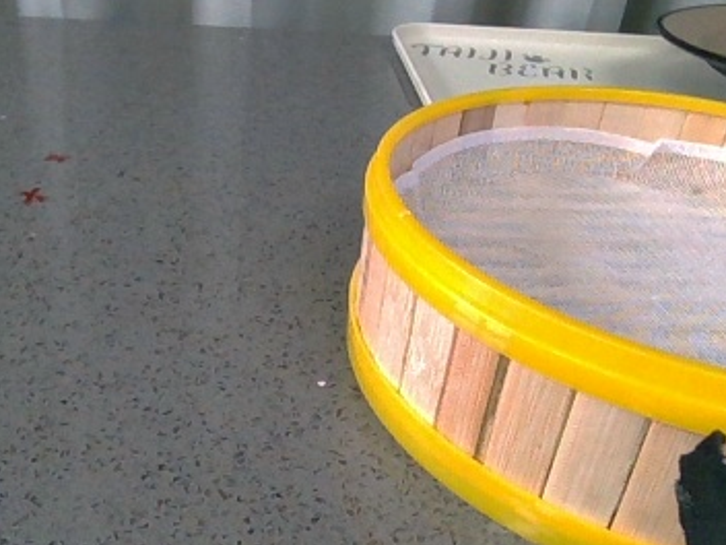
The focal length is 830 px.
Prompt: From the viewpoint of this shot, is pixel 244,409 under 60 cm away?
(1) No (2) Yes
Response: 2

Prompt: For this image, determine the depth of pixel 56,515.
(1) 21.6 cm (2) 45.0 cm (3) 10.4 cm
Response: 1

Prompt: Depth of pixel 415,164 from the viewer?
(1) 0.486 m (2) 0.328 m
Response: 2

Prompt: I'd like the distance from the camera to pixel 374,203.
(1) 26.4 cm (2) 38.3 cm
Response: 1

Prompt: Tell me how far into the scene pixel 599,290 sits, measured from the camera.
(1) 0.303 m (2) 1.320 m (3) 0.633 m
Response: 1

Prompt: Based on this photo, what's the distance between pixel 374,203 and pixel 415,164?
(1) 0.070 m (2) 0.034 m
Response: 1

